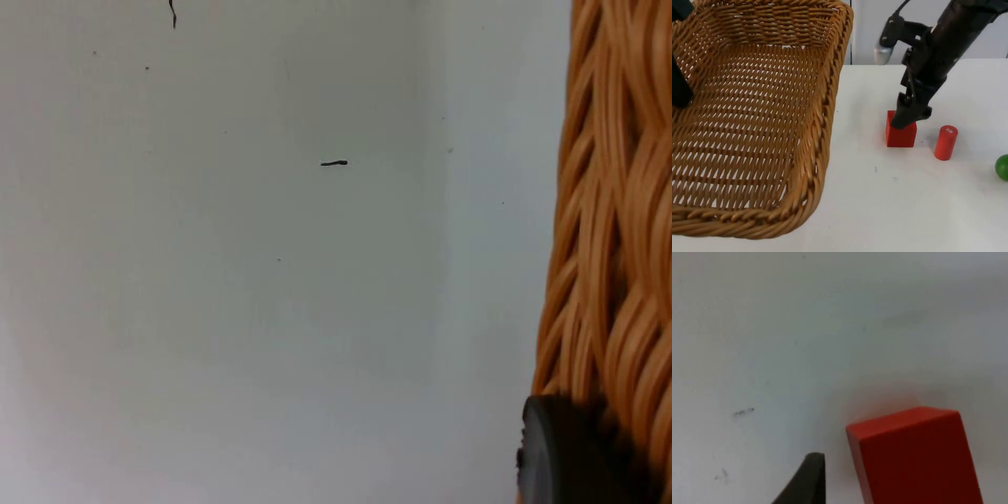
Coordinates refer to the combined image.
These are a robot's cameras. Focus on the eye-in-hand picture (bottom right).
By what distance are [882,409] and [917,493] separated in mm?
60

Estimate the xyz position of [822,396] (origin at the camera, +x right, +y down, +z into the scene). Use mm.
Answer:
(-10, 11, 192)

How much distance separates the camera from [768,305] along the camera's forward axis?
7.47 inches

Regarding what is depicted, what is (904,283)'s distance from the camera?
0.659 ft

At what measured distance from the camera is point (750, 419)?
0.609 feet

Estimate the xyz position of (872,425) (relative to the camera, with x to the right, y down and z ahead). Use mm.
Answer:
(18, 26, 174)

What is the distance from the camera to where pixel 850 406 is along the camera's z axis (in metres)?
0.19

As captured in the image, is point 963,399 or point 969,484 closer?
point 969,484

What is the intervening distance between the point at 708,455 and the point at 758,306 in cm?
9.0

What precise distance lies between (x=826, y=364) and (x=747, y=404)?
51 millimetres

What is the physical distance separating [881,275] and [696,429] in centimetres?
14.0

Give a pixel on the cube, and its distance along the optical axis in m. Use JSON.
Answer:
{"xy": [914, 457], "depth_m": 0.148}

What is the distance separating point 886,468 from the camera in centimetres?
14.6

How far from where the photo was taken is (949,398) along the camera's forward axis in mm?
202

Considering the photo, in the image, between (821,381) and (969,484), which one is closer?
(969,484)

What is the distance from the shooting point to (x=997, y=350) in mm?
207

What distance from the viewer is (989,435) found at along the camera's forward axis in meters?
0.20
